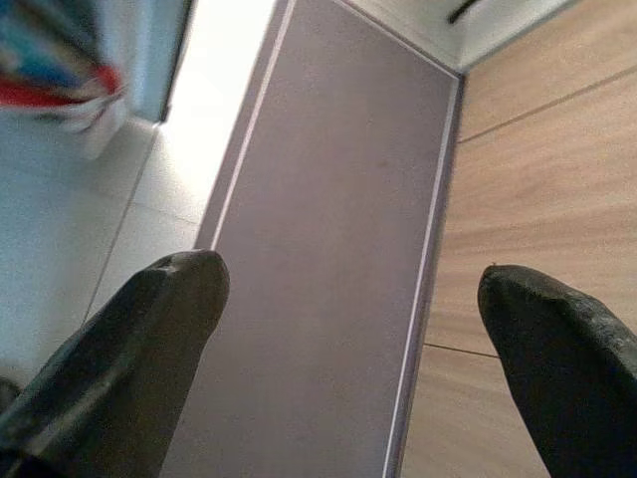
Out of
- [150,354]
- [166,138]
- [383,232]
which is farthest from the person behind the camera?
[383,232]

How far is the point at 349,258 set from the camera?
0.816 meters

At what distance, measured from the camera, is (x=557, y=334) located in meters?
0.072

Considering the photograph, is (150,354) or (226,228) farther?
(226,228)

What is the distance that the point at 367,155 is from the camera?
85.7 centimetres

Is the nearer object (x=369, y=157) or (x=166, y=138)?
(x=166, y=138)

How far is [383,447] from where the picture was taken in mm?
790

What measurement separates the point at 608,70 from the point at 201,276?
797 millimetres

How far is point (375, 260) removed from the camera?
2.751 feet

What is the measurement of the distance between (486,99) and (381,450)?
780 mm

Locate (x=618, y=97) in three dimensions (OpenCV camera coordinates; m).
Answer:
(0.458, -0.210, 0.617)

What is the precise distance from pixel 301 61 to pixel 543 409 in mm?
846

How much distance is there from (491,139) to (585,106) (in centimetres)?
20.0

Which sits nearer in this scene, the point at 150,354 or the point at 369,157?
the point at 150,354

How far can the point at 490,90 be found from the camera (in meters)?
0.904

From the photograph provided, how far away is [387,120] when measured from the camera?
89.1 centimetres

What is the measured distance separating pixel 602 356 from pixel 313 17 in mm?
926

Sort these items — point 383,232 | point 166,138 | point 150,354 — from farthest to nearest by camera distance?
point 383,232 > point 166,138 > point 150,354

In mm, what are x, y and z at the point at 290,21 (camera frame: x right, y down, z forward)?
(-59, -439, 832)

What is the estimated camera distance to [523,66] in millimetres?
838

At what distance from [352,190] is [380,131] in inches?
6.08

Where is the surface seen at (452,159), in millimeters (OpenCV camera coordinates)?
(312, -173, 942)

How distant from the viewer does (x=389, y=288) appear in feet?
2.769
